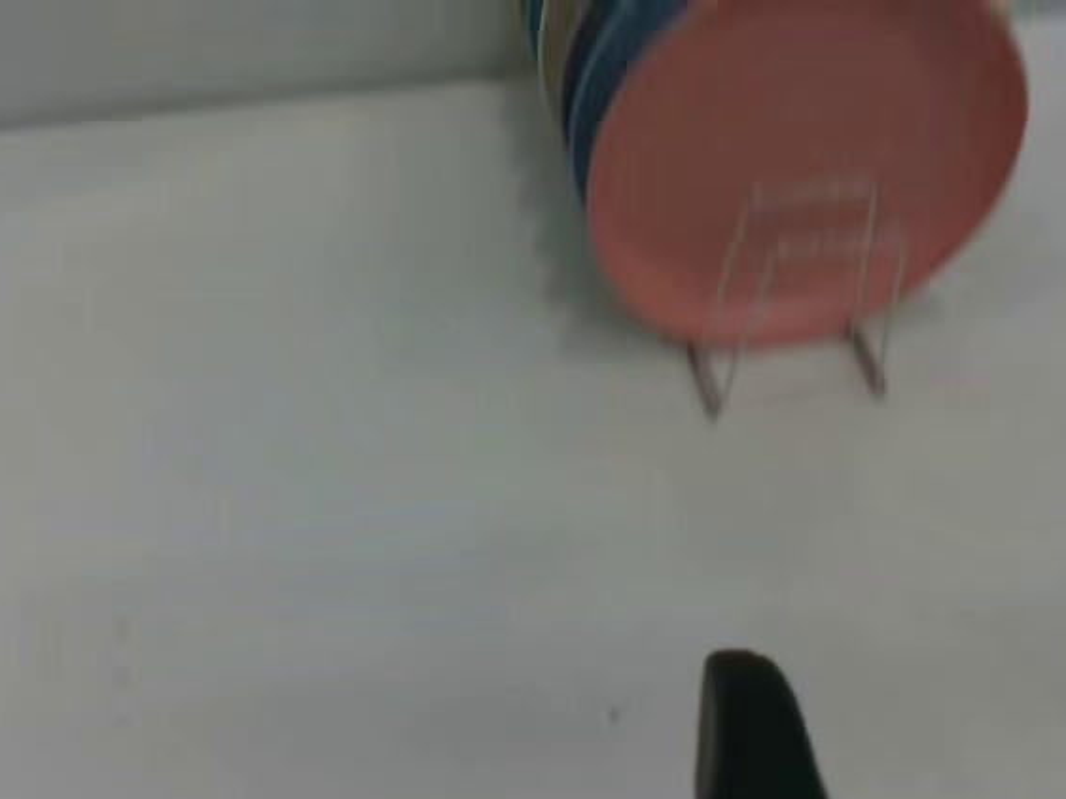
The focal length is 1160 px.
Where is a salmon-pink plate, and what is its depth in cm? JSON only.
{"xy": [767, 99], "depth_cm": 50.5}
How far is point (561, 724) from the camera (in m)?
0.484
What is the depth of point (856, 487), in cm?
54.8
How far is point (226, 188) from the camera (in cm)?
67.5
